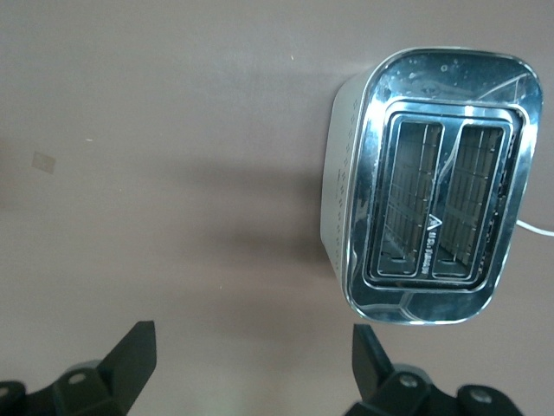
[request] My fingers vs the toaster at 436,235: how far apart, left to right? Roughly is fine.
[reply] Right by 15 cm.
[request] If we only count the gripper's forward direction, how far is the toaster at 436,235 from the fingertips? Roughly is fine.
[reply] 14 cm.
